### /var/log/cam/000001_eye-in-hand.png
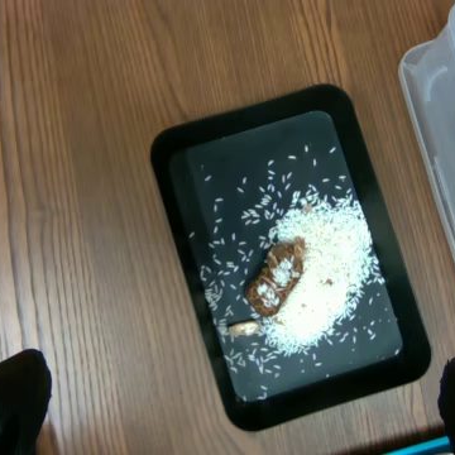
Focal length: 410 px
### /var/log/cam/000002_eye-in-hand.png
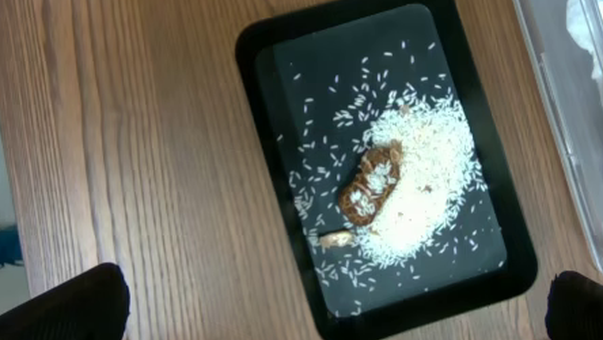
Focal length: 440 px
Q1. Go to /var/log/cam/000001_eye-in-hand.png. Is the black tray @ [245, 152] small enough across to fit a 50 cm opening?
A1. Yes

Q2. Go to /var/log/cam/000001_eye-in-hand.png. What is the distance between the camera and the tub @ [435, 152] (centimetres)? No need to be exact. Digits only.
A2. 40

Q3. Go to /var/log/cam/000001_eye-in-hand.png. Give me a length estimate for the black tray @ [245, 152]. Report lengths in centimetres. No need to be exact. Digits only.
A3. 29

